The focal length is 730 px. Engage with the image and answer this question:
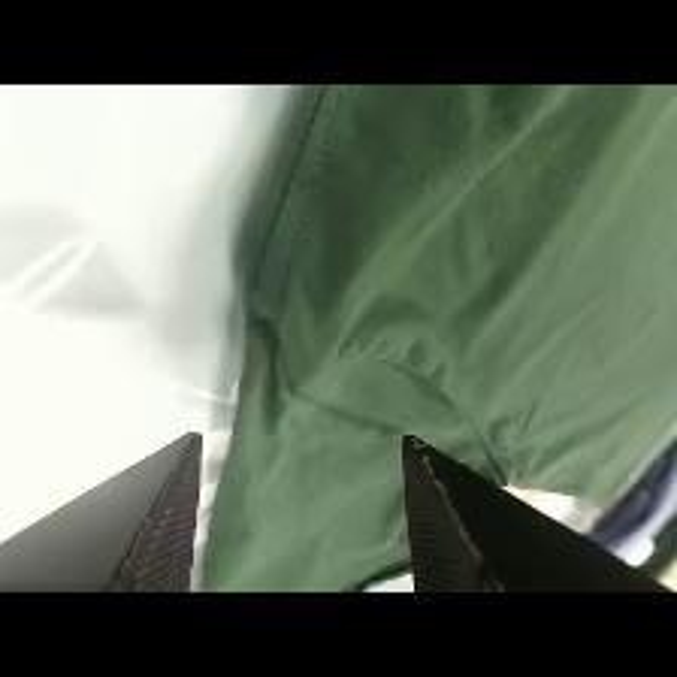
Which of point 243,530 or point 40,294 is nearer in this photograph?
point 40,294

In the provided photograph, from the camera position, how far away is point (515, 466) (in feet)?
1.44

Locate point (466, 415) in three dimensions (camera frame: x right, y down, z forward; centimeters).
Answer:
(7.1, 3.0, 33.9)

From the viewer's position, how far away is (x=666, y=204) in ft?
1.10

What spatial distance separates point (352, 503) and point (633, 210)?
178 millimetres

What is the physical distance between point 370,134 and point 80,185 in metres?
0.08

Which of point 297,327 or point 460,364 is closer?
point 297,327

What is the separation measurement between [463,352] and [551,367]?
9.7cm

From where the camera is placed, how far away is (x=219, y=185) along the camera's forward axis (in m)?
0.17

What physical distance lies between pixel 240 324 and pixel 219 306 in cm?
1.2

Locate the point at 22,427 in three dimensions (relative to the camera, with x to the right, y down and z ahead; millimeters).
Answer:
(-71, 19, 176)

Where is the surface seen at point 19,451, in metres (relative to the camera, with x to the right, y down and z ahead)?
(-0.073, 0.025, 0.180)

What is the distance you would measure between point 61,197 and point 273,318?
0.08m

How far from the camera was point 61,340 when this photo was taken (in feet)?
0.55

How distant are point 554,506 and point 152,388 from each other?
1.499 feet

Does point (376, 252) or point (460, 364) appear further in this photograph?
point (460, 364)

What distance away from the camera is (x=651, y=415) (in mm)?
581

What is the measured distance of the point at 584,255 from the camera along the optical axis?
314 millimetres

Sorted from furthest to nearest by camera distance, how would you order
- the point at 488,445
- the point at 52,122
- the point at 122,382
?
the point at 488,445
the point at 122,382
the point at 52,122

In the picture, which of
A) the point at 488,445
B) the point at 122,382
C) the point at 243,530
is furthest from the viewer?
the point at 488,445

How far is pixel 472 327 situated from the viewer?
0.949 feet

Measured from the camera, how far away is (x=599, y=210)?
0.972 ft

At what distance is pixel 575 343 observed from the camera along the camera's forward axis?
1.224 ft
